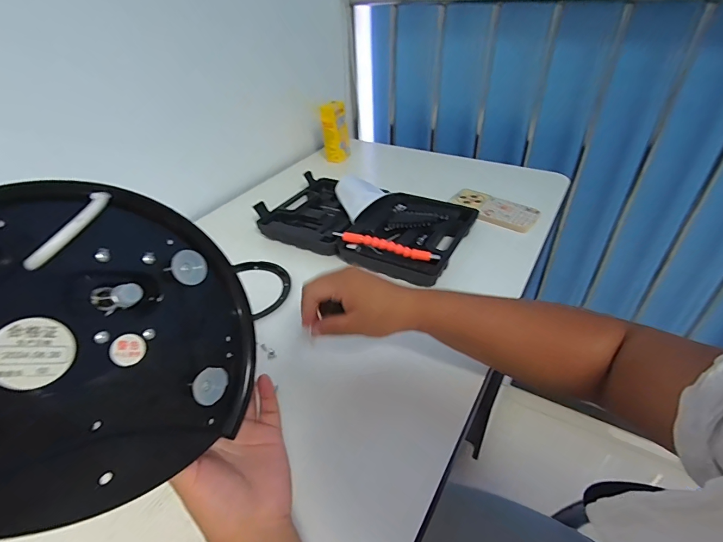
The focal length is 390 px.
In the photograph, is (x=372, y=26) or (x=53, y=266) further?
(x=372, y=26)

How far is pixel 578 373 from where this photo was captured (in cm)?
37.4

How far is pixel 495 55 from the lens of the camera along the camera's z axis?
951mm

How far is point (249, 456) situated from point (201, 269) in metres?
0.148

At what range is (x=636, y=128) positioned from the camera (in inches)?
41.27

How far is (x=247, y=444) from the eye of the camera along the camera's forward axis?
0.310 meters

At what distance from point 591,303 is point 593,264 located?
5.66 inches

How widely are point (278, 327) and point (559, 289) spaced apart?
1220 millimetres

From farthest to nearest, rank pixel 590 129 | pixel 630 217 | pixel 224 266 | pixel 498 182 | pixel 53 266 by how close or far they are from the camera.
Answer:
pixel 630 217 > pixel 590 129 > pixel 498 182 > pixel 224 266 > pixel 53 266

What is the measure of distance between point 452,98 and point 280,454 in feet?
3.362

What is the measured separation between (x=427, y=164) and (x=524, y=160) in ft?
0.941

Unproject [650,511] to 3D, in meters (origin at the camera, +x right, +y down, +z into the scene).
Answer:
(0.176, 0.147, 0.236)

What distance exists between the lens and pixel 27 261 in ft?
0.709

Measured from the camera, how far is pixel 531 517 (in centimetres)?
51.4

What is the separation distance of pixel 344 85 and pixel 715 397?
1.107 metres

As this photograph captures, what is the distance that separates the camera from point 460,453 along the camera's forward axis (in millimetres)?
1082

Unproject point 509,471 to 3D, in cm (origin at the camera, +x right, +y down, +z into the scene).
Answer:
(40.4, 54.8, 105.7)

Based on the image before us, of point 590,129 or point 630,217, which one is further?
point 630,217

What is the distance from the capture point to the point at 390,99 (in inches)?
44.75

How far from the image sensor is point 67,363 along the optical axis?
0.738ft

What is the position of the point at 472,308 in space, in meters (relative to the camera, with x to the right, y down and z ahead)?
(0.106, 0.036, 0.370)

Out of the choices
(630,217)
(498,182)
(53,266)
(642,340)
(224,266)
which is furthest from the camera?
(630,217)

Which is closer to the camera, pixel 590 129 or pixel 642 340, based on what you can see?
pixel 642 340
